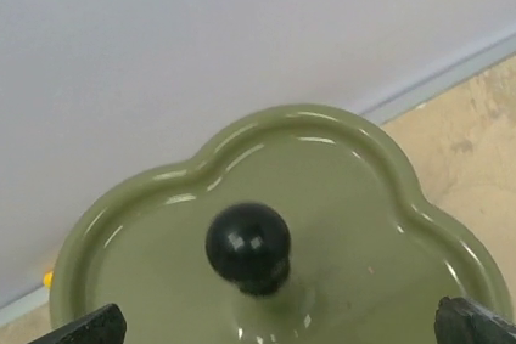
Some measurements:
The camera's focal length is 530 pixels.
(1) Can I get the width of the black knob?
Solution: 28 millimetres.
(2) At what distance from the camera does the black knob appear?
Solution: 173 millimetres.
